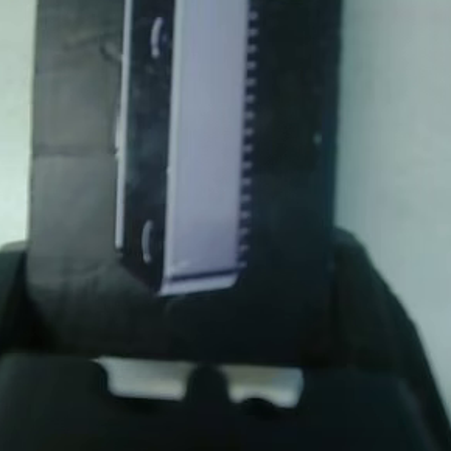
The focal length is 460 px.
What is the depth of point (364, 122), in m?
0.132
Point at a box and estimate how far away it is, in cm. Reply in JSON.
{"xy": [185, 92], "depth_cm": 8.7}
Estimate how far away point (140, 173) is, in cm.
8.8
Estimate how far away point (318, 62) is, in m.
0.085
